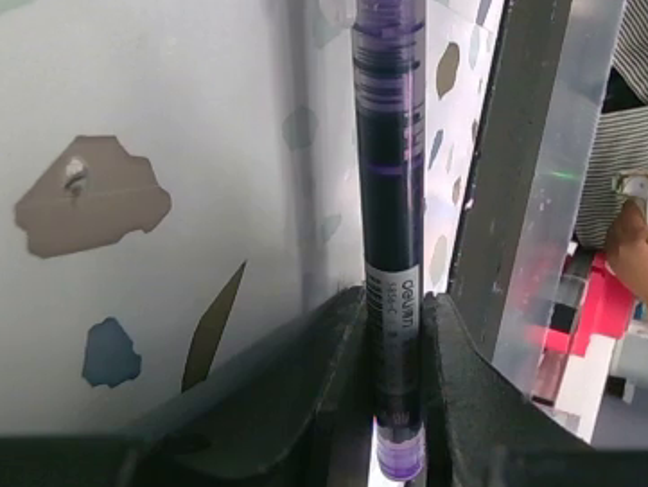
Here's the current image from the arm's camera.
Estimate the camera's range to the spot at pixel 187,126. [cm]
About 8.3 cm.
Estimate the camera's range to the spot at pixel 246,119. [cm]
About 9.4 cm.
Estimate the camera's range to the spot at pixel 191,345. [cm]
About 9.7 cm.
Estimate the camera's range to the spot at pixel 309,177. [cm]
About 11.6 cm.
